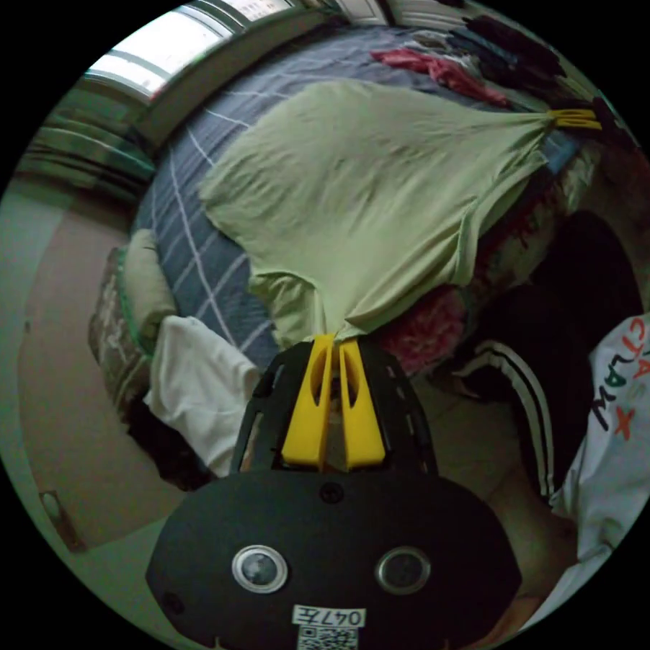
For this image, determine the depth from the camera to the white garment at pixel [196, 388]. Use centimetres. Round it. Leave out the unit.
44
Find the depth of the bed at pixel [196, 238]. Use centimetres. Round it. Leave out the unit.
59
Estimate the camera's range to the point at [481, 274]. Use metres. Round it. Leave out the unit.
0.28
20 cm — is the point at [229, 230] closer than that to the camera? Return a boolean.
false
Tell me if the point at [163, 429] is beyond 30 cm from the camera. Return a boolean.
true
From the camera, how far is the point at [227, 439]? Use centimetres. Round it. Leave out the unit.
39
